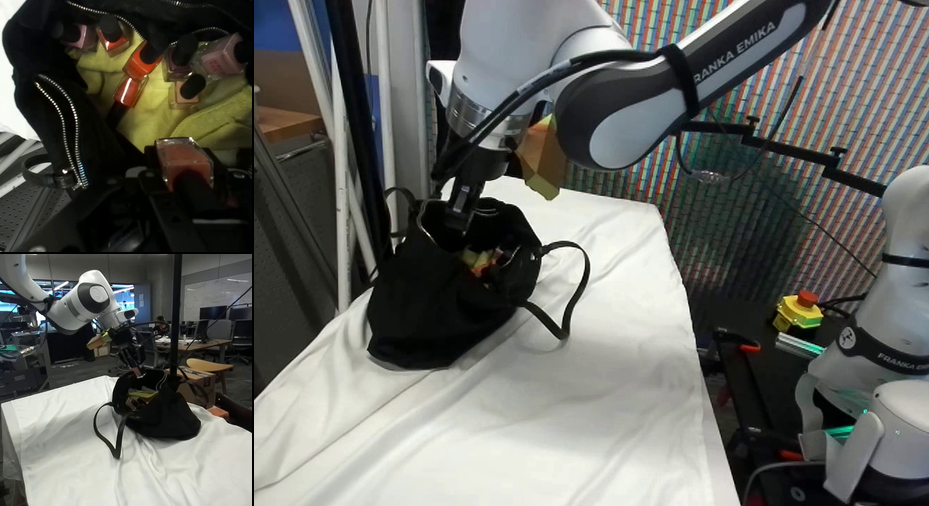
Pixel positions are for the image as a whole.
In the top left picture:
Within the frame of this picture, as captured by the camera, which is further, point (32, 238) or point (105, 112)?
point (105, 112)

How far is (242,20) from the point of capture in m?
0.209

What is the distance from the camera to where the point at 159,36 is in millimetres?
246

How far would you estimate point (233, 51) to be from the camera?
0.210 metres

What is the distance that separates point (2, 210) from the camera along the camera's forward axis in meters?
0.963

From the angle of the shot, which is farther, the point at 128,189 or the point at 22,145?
the point at 22,145

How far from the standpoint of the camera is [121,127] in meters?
0.314

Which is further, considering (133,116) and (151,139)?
(133,116)

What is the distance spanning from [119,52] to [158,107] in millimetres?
78

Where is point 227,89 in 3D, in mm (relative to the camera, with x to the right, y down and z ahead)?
(90, -33, 227)

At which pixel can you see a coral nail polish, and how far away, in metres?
[185,157], 0.143 metres

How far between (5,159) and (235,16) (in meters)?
0.995

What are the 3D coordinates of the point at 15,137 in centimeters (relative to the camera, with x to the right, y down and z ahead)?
(-45.6, 4.7, 107.2)

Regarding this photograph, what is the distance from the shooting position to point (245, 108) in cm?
21.7

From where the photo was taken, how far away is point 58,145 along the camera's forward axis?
0.212 m

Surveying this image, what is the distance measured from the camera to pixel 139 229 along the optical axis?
0.380 feet

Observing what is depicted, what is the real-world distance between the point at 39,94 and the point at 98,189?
0.374 feet

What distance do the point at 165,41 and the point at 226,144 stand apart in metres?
0.116
